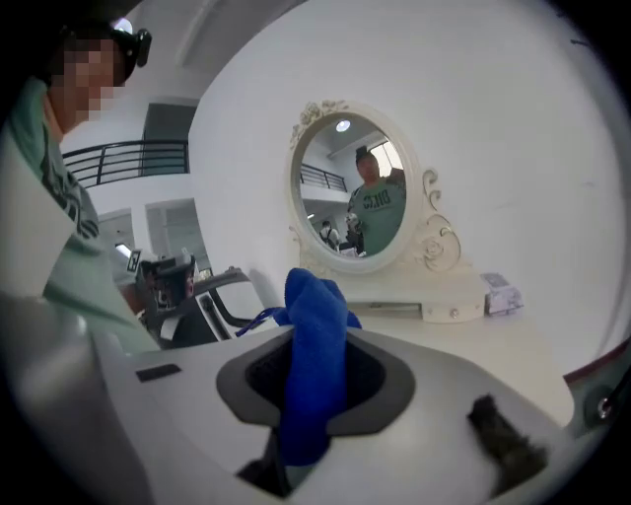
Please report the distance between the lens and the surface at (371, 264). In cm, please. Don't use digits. Fifty-two centimetres
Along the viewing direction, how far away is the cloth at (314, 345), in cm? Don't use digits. Eight centimetres
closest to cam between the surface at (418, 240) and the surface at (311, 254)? The surface at (418, 240)
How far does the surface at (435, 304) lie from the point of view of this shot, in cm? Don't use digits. Thirty-two centimetres
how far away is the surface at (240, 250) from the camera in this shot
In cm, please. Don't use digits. One hundred seventeen centimetres
